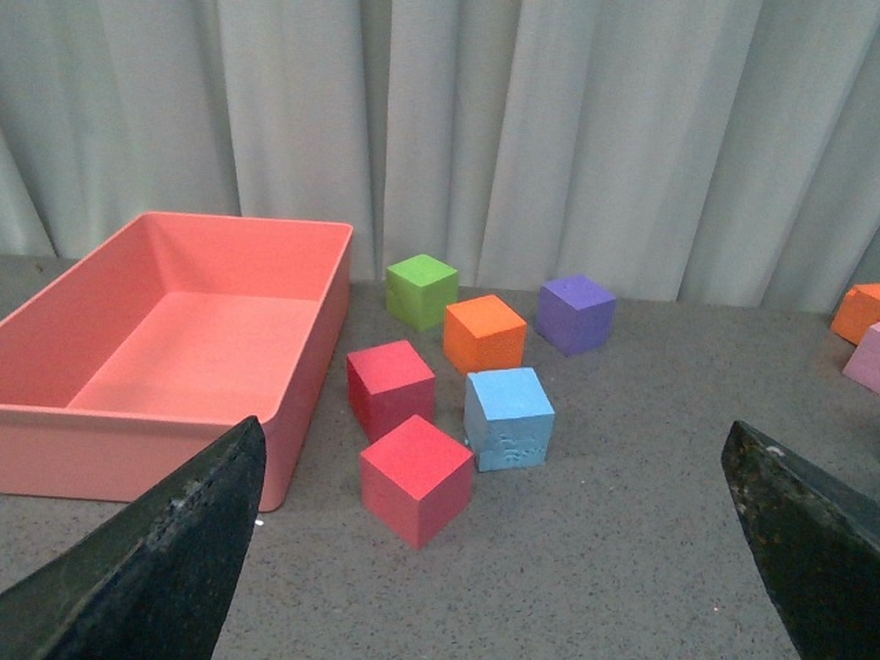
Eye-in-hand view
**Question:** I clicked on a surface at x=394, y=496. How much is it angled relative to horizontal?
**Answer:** 90 deg.

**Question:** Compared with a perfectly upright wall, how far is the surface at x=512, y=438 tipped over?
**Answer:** 2 deg.

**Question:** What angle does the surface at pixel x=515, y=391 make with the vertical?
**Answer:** 88 deg.

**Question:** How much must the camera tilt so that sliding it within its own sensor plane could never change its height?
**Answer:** 57 deg.

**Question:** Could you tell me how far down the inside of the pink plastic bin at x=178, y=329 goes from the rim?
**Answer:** 9.9 cm.

